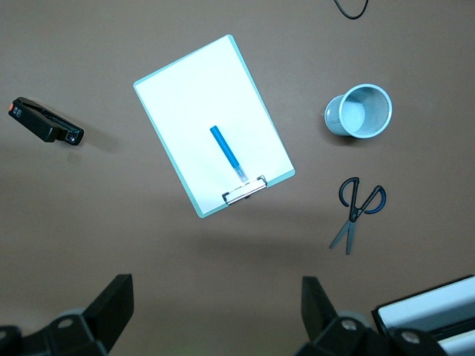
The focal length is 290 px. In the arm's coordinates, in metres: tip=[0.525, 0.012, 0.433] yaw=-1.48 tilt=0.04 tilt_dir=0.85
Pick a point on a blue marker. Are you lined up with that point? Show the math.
Blue marker: at (215, 130)
Where the gripper would land: (238, 190)
Gap right in the image ≈ -0.043 m
Gap up in the image ≈ 0.122 m
Image right, in the arm's axes = (cos(yaw), sin(yaw)) = (cos(-1.48), sin(-1.48)) = (0.091, -0.996)
Image up, in the arm's axes = (-sin(yaw), cos(yaw)) = (0.996, 0.091)
Move = gap right · image right + gap up · image up = -0.043 · (0.091, -0.996) + 0.122 · (0.996, 0.091) = (0.118, 0.054) m
Goal = tip + move = (0.525, 0.012) + (0.118, 0.054) = (0.643, 0.066) m
Length of the move = √(0.118² + 0.054²) = 0.130 m
Lined up (within 0.02 m)? 0.130 ≥ 0.02, so no
